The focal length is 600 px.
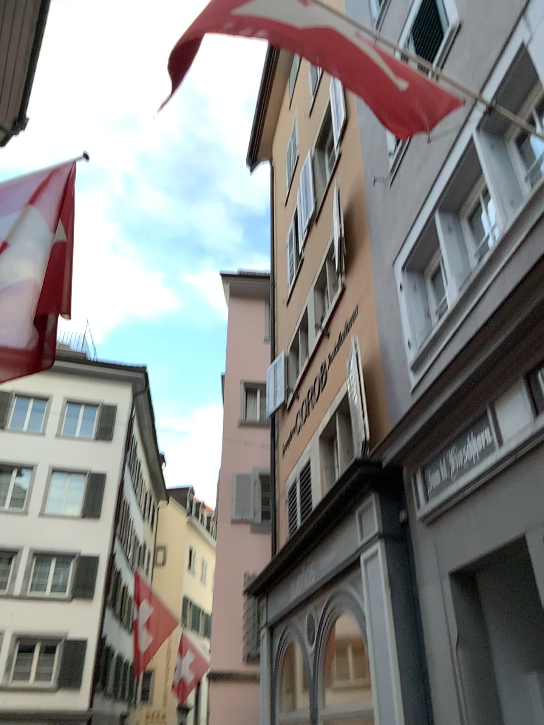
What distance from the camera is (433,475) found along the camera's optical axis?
4.58 metres

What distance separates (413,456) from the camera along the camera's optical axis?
15.6 ft

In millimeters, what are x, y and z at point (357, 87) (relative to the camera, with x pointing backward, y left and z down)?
(-2090, -299, -926)

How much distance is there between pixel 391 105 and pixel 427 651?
3847 millimetres

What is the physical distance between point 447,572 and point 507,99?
134 inches

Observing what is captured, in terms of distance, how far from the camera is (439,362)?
13.7ft

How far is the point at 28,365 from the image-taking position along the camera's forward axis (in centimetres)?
339

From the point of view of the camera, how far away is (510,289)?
339cm

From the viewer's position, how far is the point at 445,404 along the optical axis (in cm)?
432

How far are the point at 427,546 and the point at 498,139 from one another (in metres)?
3.02

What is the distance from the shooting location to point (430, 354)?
4.66 meters

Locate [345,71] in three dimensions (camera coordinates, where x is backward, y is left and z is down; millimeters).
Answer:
(-2119, -263, -999)

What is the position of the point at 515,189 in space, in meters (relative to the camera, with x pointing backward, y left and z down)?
(-4.07, -1.65, -1.12)

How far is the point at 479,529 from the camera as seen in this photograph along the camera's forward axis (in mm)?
4027

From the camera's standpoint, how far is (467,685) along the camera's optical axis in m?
4.02
